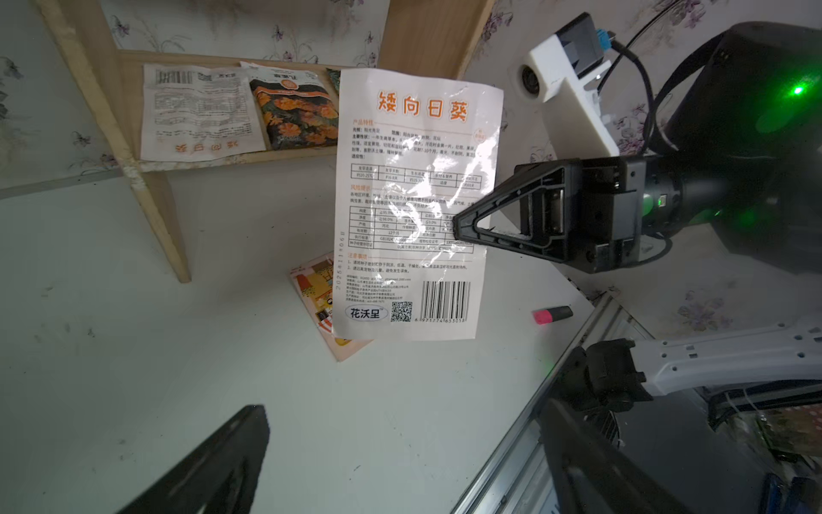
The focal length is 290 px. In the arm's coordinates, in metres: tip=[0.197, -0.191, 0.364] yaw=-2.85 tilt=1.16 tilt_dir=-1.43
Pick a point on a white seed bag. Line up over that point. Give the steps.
White seed bag: pixel (418, 127)
Spot straight below the gripper: (314, 475)
Offset right in the image ≈ 0.007 m
Offset up in the image ≈ 0.166 m
Image right, in the arm's axes = (cos(yaw), sin(yaw)) = (cos(-2.85), sin(-2.85)) = (-0.958, -0.287)
Image up, in the arm's axes = (-sin(yaw), cos(yaw)) = (0.287, -0.958)
Move = offset right × image right + offset up × image up = 0.007 × (-0.958, -0.287) + 0.166 × (0.287, -0.958) = (0.041, -0.161) m
Target = tip + move = (0.197, -0.191) + (0.041, -0.161) = (0.238, -0.352) m
Distance to move = √(0.041² + (-0.161)²) = 0.166 m
Lined up already (within 0.02 m)? 0.166 ≥ 0.02, so no
